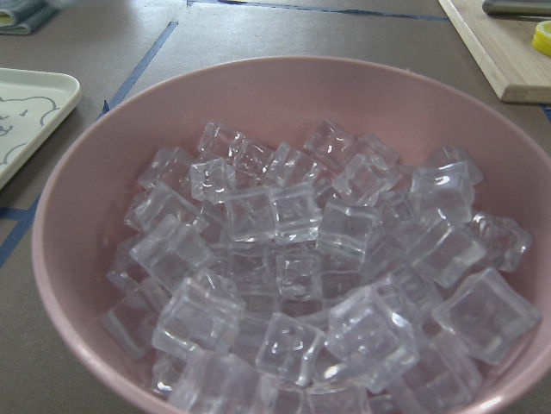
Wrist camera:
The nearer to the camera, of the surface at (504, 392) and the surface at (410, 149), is the surface at (504, 392).
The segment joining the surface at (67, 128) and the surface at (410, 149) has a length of 0.276 metres.
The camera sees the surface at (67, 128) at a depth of 0.337 metres.
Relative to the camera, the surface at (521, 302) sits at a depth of 0.141 metres.
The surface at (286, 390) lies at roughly 0.130 metres from the camera.
